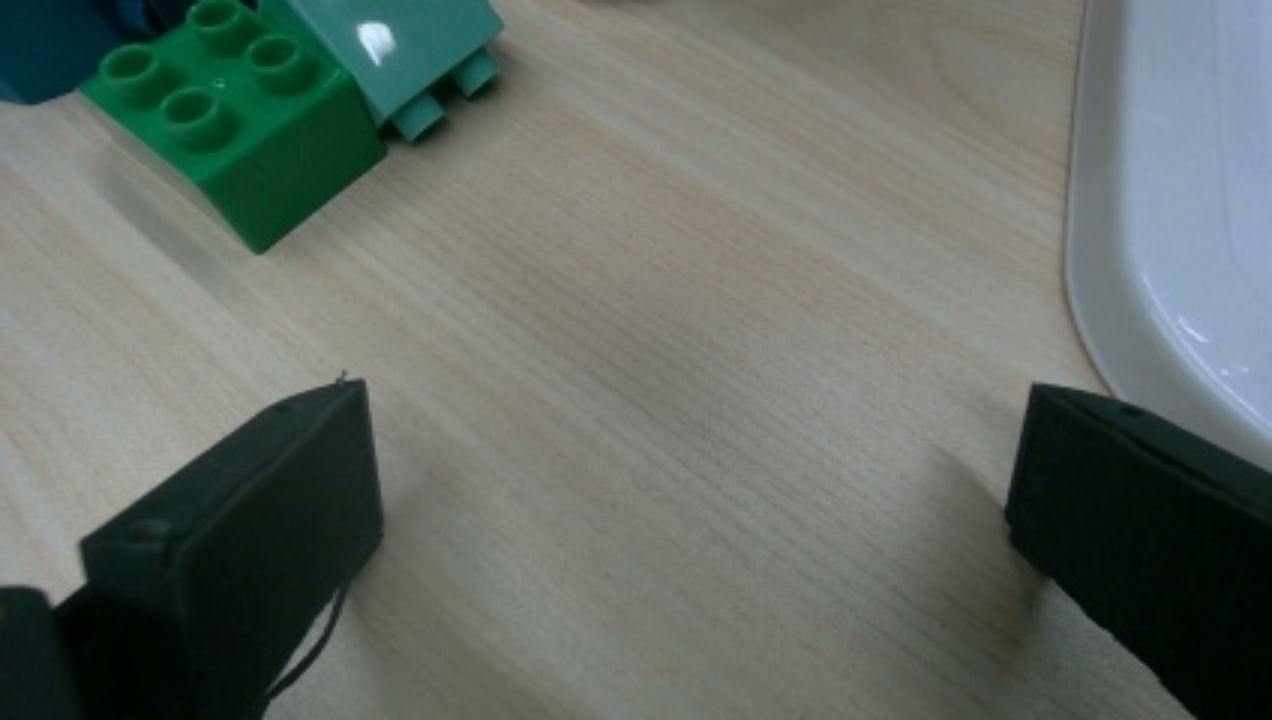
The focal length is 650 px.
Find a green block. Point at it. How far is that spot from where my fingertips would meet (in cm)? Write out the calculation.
Where the fingertips would meet: pixel (686, 397), depth: about 11.2 cm
Green block: pixel (232, 97), depth: about 10.9 cm
Forward = object depth - fingertip depth = 10.9 - 11.2 = -0.3 cm
Right of the fingertips: about -7.7 cm
Down from the fingertips: about -5.1 cm
Total distance = sqrt(forward^2 + right^2 + down^2) = sqrt((-0.3)^2 + (-7.7)^2 + (-5.1)^2) = 9.2 cm
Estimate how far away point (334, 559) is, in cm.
7.2
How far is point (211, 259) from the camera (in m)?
0.118
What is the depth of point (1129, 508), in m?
0.066
